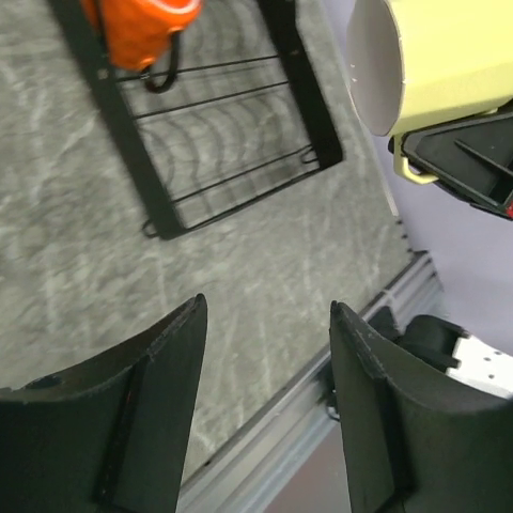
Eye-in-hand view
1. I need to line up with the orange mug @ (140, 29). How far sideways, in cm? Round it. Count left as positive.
+12
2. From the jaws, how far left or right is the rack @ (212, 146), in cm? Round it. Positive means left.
+9
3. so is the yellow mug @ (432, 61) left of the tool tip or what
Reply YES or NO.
NO
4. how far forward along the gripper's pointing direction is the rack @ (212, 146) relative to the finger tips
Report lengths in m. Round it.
0.34
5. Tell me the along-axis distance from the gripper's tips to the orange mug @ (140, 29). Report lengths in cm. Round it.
30
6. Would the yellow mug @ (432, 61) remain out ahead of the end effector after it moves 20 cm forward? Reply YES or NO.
NO
